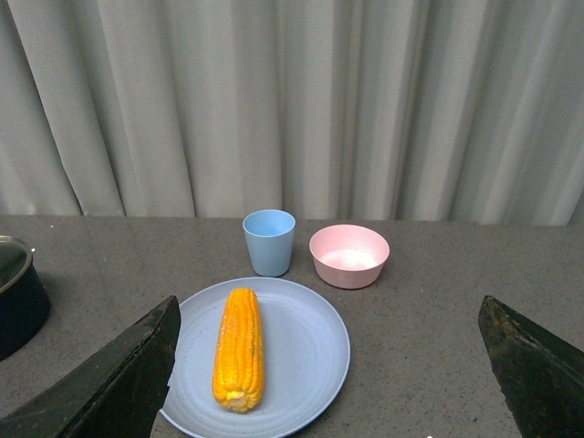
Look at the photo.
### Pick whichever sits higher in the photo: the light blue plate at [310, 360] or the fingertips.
the fingertips

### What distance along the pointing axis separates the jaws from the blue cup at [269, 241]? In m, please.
0.350 m

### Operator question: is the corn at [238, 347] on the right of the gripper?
no

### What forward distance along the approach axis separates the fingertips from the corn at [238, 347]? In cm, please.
18.6 cm

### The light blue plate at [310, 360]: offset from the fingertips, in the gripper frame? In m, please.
0.012 m to the right, 0.274 m down, 0.205 m forward

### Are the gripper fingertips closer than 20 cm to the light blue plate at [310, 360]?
no

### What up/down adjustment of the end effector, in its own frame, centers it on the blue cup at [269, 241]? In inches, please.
8.1 in down

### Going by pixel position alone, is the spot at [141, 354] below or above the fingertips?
below

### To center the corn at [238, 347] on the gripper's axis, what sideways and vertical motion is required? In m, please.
0.064 m to the left, 0.230 m down

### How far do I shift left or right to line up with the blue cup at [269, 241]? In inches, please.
1.6 in to the left

